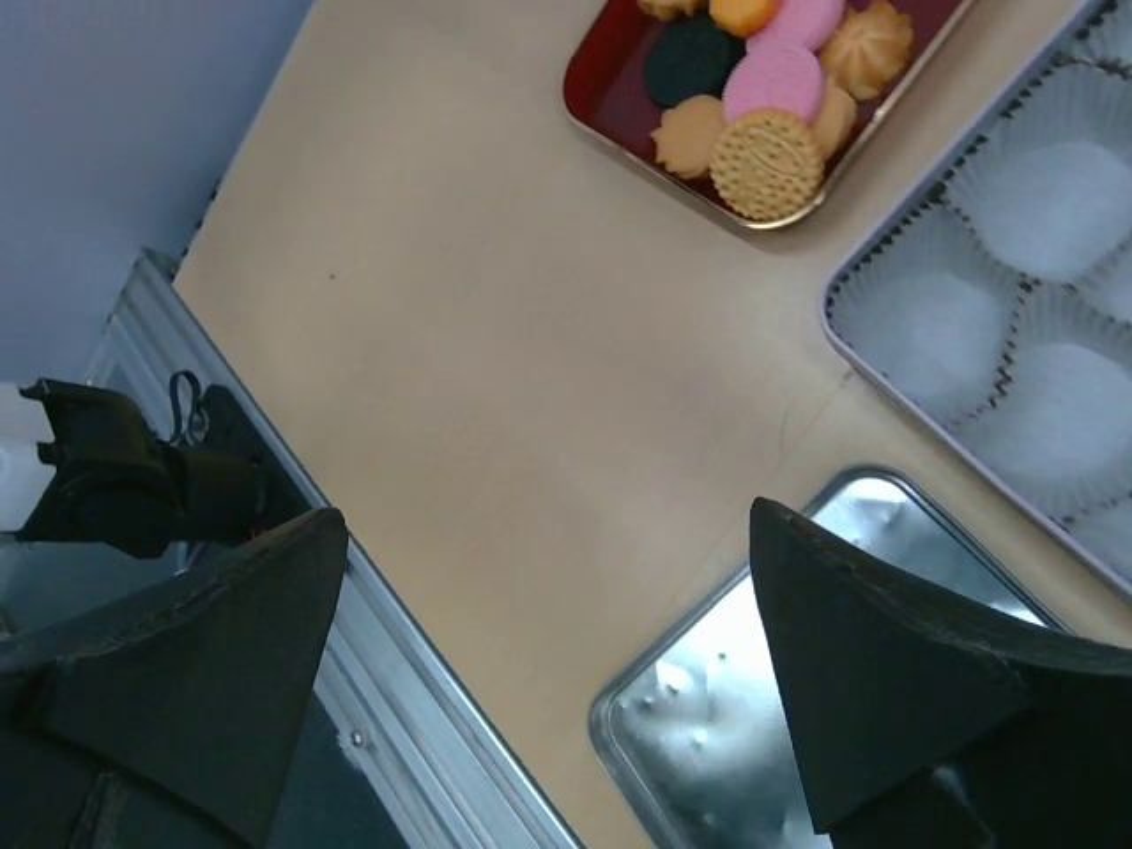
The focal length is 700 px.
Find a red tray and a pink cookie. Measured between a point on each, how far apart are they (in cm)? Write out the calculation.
Red tray: pixel (611, 107), depth ≈ 37.0 cm
Pink cookie: pixel (780, 75), depth ≈ 29.6 cm
Difference across the image ≈ 7.1 cm
Depth difference = 37.0 − 29.6 = 7.4 cm
Distance = √(difference across the image² + depth difference²) = √(7.1² + 7.4²) = 10.3 cm
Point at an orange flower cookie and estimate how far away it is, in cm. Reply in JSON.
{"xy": [867, 53], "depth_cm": 29.3}
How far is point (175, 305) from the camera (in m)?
0.58
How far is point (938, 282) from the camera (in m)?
0.27
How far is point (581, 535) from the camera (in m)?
0.35
